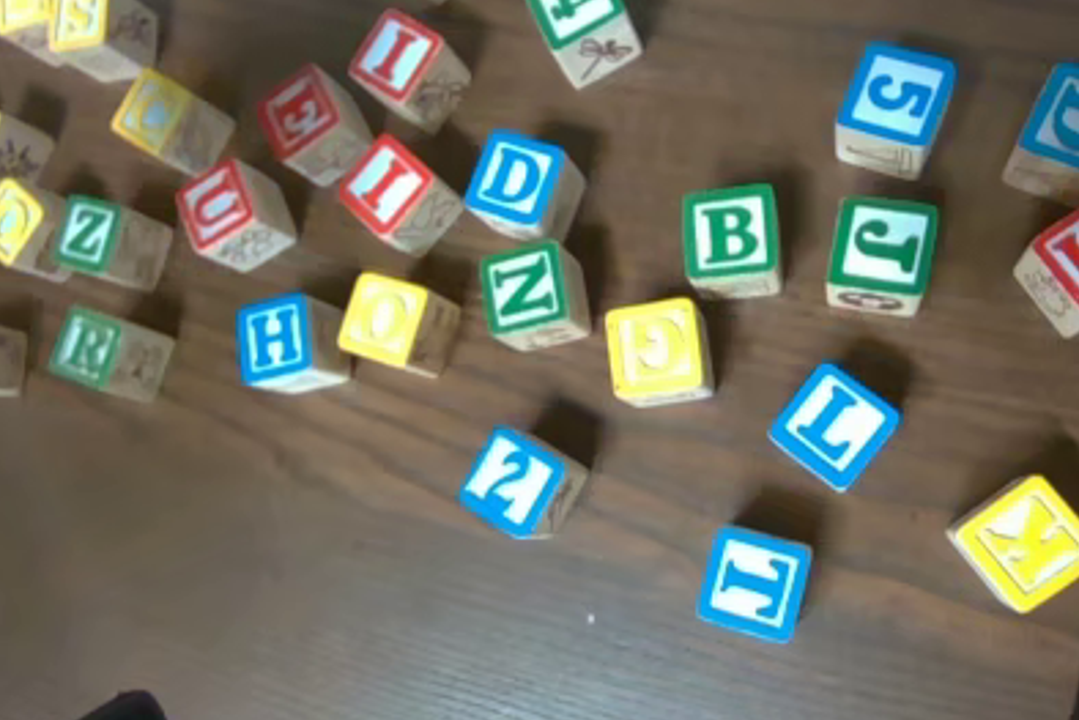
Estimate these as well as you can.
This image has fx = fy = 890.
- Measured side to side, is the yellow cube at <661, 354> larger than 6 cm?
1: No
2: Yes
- 1: No
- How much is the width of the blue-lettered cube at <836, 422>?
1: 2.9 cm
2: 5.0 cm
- 1: 2.9 cm
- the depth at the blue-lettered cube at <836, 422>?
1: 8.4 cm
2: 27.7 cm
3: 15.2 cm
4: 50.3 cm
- 2: 27.7 cm
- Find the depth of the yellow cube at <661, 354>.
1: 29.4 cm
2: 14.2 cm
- 1: 29.4 cm
